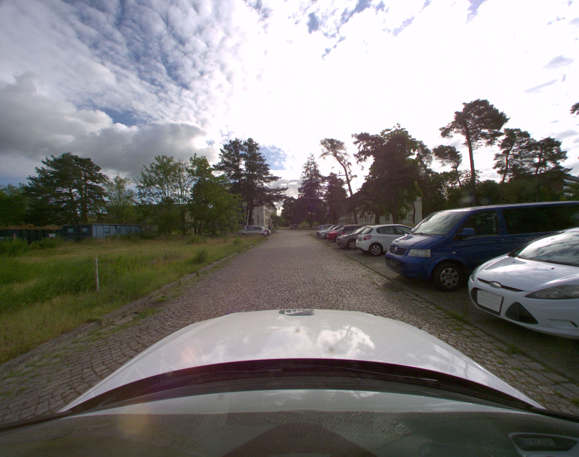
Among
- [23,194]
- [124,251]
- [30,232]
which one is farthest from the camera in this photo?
[23,194]

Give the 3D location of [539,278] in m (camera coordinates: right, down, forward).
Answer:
(3.31, 0.68, 2.92)

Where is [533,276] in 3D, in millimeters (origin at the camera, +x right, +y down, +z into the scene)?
(3334, 671, 3011)

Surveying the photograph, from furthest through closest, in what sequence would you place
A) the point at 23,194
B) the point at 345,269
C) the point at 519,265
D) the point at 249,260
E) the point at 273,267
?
the point at 23,194 → the point at 249,260 → the point at 273,267 → the point at 345,269 → the point at 519,265

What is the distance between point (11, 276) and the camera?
5882 millimetres

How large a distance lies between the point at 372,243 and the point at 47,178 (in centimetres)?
6509

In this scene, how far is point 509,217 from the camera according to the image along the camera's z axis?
5102 millimetres

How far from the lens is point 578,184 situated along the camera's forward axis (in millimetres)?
65541

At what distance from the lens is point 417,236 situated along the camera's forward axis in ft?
18.4

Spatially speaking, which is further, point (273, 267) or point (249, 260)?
point (249, 260)

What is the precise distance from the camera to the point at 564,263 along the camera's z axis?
3.03m

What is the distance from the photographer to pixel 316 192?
73033mm

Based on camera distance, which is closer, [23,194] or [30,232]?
[30,232]

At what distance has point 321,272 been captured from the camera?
278 inches

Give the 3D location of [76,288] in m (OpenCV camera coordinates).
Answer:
(-4.89, 1.37, 4.88)

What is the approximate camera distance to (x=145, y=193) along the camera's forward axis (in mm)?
24256

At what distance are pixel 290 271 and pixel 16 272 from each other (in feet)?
25.3

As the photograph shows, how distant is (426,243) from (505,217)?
1.91 m

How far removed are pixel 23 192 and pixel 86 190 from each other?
15133 mm

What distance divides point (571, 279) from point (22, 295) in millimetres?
8812

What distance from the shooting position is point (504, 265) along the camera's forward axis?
11.5 feet

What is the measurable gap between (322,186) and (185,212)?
54.8 meters

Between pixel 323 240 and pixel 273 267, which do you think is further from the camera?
pixel 323 240
